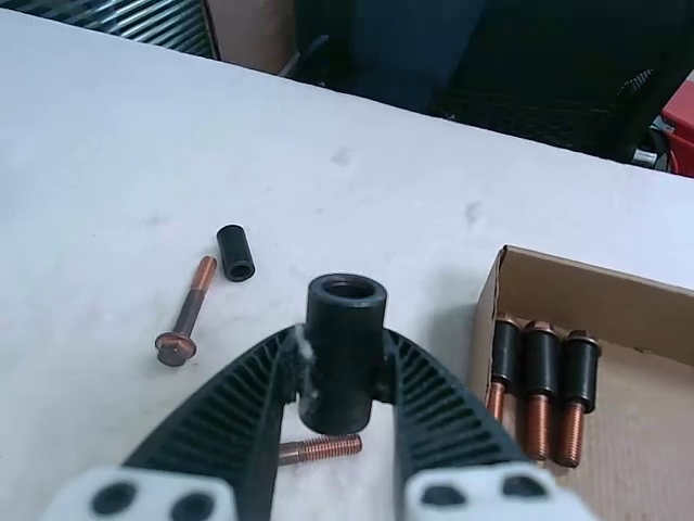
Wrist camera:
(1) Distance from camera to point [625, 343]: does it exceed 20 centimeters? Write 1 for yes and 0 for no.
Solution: 1
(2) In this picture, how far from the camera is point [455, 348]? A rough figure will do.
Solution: 28 centimeters
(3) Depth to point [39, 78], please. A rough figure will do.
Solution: 42 centimeters
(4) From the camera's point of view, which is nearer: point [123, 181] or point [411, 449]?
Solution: point [411, 449]
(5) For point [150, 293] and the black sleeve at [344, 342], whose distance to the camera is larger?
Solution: point [150, 293]
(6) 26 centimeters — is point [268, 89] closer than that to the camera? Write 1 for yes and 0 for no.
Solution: 0
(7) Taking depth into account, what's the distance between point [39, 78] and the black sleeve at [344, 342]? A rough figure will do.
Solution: 44 centimeters
